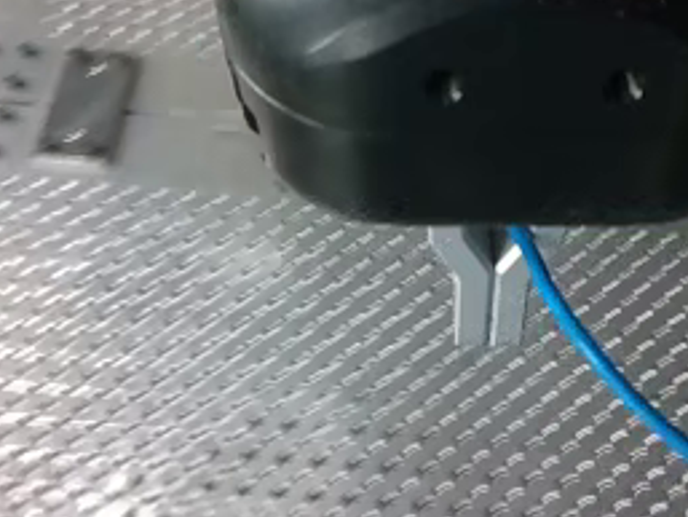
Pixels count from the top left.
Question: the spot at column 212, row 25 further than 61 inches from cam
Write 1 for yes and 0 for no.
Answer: 0

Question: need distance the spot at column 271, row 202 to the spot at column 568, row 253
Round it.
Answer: 8 inches

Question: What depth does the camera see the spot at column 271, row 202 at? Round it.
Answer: 22 inches

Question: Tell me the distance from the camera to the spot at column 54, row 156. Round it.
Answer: 23 inches

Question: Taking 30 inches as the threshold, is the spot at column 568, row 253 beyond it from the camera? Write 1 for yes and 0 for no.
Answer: 0

